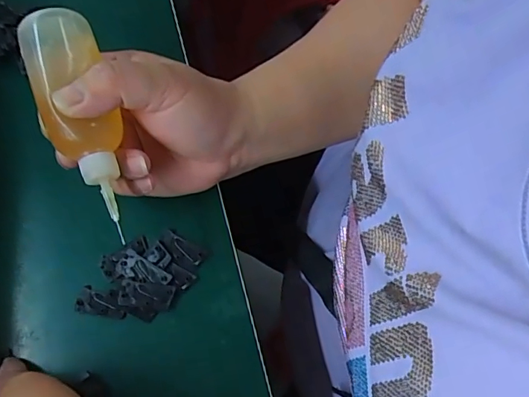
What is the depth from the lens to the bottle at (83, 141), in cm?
25.0
